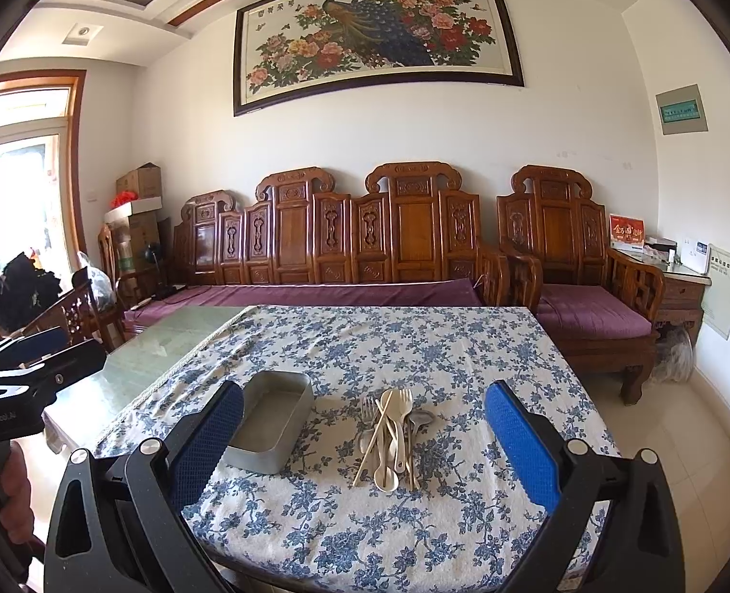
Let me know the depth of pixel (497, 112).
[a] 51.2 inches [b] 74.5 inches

[a]

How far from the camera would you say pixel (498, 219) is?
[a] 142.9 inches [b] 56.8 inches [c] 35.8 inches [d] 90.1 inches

[b]

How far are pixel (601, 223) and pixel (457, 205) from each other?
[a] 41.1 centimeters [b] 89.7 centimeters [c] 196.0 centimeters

[b]

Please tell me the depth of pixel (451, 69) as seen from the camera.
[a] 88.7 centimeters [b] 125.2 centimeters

[b]

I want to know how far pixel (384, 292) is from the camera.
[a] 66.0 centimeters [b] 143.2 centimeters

[b]

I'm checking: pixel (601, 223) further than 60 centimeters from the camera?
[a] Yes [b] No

[a]

